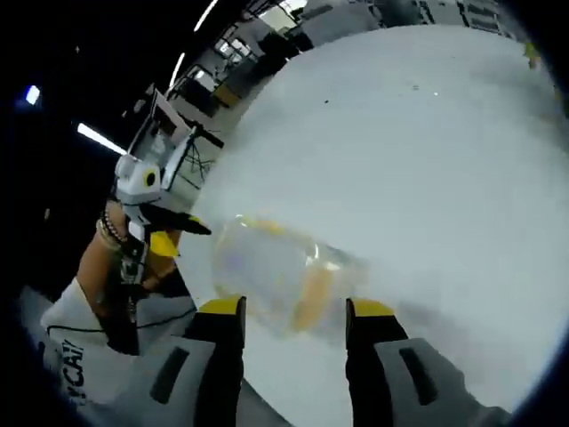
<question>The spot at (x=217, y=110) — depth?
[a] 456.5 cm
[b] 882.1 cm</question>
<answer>[a]</answer>
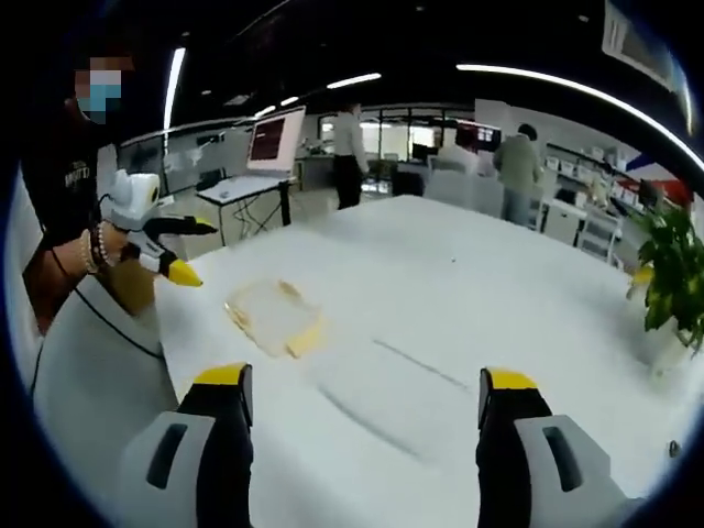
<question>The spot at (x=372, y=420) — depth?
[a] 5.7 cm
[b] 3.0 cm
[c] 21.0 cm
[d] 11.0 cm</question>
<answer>[c]</answer>
